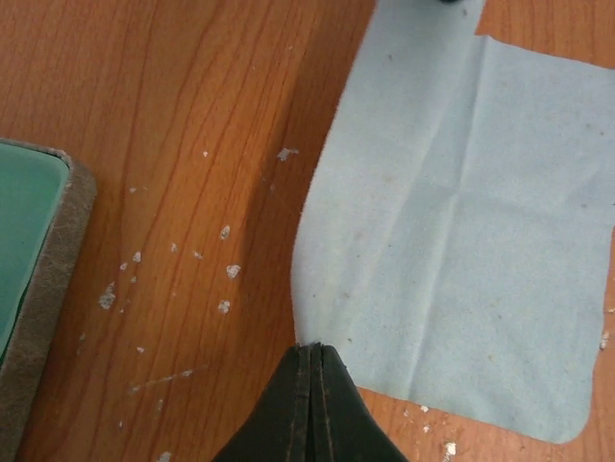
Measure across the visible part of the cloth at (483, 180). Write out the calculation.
True size ≈ 13.5 cm
Endpoints: (419, 404), (521, 49)
Apparent size = sqrt((521 - 419)^2 + (404 - 49)^2) = 369 px
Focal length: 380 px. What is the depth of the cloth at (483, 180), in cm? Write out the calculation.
Depth = focal length * true size / apparent size = 380 * 13.5 / 369 = 13.9 cm
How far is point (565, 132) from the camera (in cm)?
13.6
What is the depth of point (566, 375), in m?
0.12
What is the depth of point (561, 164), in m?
0.13
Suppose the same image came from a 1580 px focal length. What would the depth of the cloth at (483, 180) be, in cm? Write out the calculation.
Depth = focal length * true size / apparent size = 1580 * 13.5 / 369 = 57.8 cm
